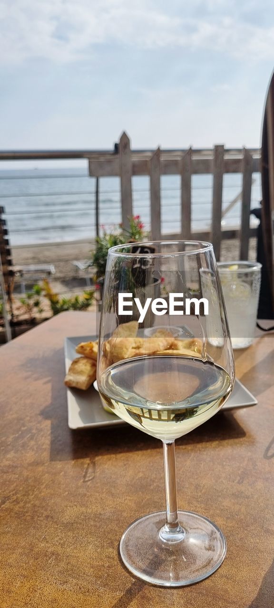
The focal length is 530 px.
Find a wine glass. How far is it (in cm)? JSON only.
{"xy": [165, 386], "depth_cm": 38.3}
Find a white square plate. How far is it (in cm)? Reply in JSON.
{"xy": [95, 410], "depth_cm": 51.8}
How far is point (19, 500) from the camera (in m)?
0.438
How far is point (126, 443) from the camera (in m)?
0.484
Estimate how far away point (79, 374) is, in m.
0.545
